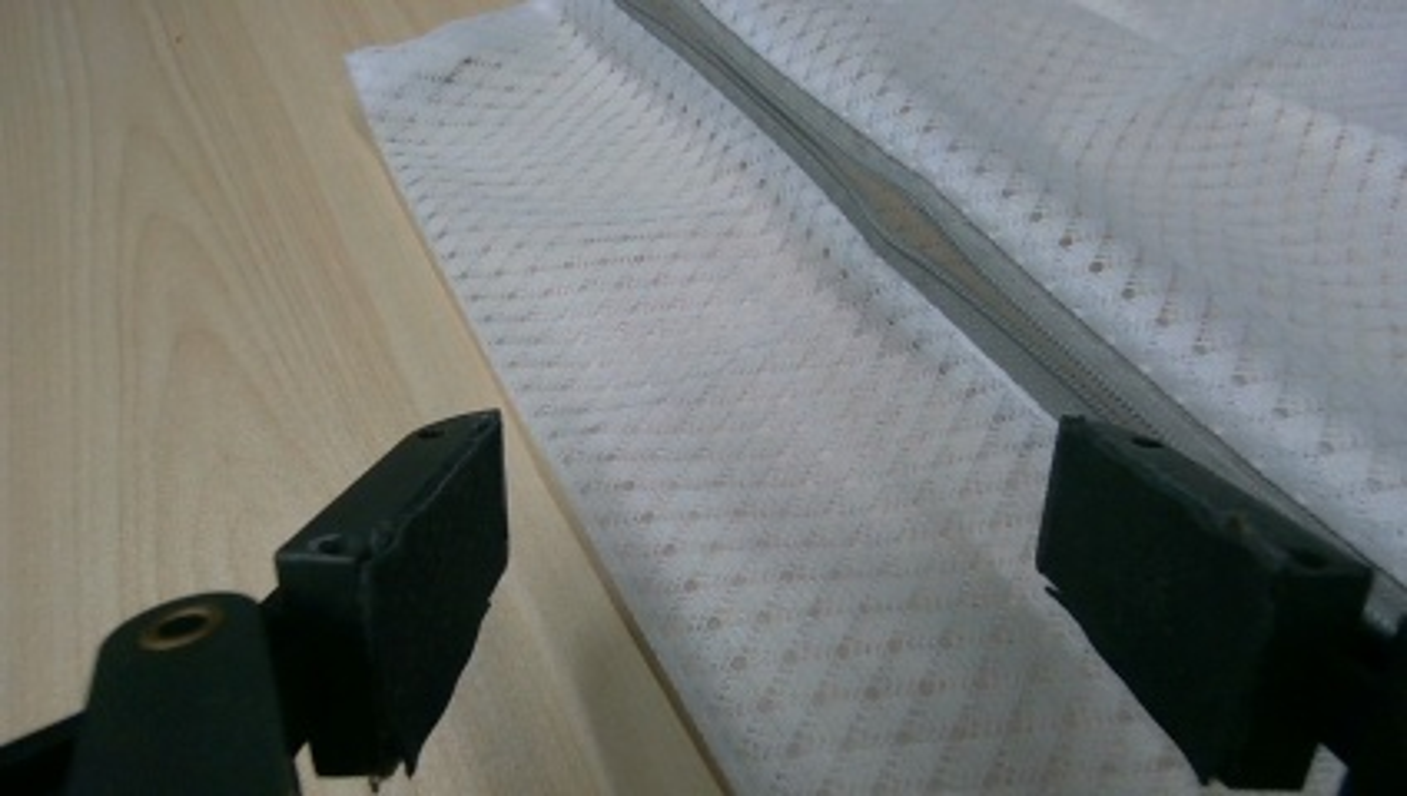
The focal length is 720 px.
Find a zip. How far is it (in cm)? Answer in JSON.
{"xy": [930, 250], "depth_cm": 13.6}
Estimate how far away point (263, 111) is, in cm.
19.5
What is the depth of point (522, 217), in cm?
16.4
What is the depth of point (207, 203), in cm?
17.6
